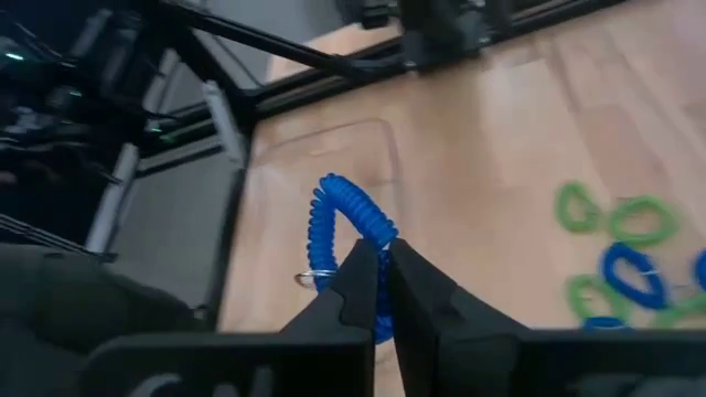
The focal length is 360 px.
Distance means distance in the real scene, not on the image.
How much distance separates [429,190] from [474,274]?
0.12 m

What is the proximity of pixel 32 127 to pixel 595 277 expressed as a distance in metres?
0.73

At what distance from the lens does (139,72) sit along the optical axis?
0.72 m

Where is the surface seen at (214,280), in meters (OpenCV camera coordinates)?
(-0.191, 0.117, 0.503)

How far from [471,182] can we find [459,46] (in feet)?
0.74

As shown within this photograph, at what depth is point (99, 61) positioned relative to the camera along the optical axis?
0.64 metres

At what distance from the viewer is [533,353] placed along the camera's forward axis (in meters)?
0.04

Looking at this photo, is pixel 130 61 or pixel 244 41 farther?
pixel 130 61

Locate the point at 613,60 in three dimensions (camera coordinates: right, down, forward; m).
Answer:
(0.322, -0.168, 0.431)

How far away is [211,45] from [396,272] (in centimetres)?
61.6

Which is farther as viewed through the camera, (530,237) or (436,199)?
(436,199)

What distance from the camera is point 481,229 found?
390 mm

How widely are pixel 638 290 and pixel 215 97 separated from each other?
0.60m

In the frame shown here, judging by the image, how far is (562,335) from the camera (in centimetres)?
3.5

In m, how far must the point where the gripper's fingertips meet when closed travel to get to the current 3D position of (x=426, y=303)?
0.04

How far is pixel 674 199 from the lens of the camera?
0.33m

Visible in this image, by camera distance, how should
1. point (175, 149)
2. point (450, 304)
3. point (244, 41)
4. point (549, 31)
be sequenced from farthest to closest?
point (175, 149) > point (244, 41) > point (549, 31) > point (450, 304)

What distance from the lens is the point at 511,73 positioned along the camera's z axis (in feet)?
1.58

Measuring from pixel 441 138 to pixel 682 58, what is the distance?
10.75 inches

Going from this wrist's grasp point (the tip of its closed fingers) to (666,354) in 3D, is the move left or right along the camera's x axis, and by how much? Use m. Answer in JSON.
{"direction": "right", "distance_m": 0.021}

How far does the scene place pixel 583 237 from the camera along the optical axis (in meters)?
0.35

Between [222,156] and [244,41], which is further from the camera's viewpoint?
[222,156]

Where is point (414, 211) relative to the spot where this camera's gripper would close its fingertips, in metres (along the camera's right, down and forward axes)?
(0.067, -0.002, 0.326)

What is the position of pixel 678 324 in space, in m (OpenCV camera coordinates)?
(0.263, 0.102, 0.283)

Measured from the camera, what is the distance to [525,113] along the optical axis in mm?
442

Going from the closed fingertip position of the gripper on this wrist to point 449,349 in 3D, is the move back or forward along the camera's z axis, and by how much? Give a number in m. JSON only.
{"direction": "back", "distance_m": 0.052}

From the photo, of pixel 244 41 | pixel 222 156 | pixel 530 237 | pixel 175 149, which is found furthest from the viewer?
pixel 175 149
